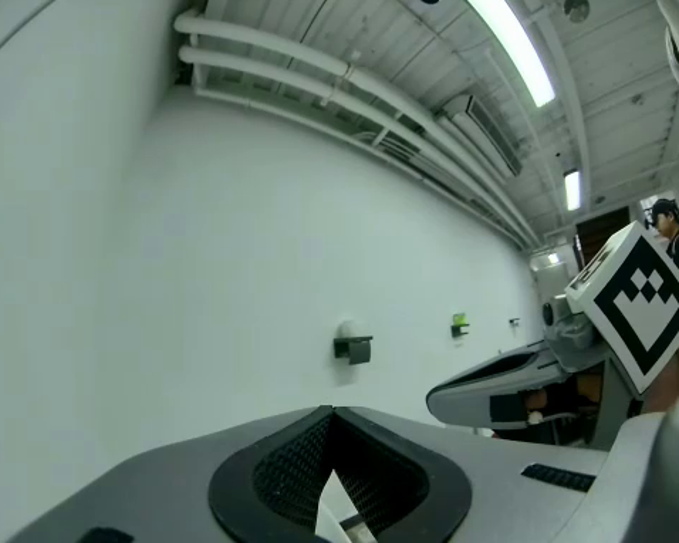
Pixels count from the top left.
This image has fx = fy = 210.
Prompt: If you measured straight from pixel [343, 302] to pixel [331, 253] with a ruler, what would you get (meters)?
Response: 0.273

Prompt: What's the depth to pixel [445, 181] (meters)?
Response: 2.213

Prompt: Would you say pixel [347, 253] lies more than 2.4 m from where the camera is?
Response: Nope

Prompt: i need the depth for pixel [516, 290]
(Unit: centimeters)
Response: 303.9

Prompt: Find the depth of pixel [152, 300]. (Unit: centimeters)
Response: 66.1

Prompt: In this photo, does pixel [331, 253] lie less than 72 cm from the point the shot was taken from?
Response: Nope

